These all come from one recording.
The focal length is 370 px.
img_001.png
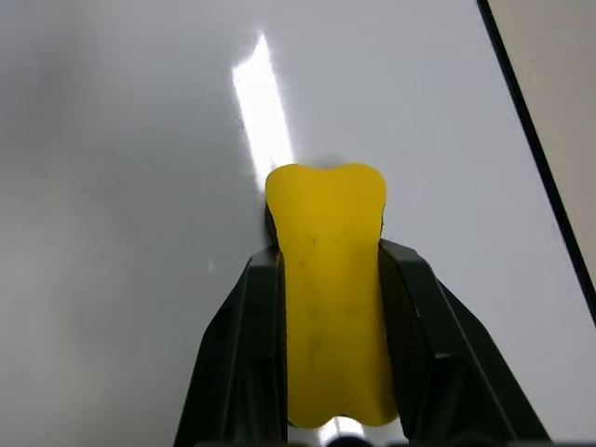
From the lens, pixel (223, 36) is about 12.5 cm away.
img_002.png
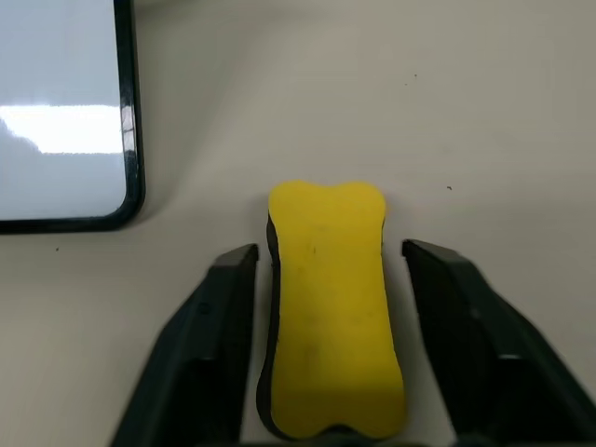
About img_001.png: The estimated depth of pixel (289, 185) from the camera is 9.9 cm.
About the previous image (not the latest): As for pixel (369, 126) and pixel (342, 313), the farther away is pixel (369, 126).
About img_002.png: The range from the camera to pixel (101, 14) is 10.1 cm.
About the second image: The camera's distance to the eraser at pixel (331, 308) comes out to 9.1 cm.
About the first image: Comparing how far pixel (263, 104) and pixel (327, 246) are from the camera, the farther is pixel (263, 104).
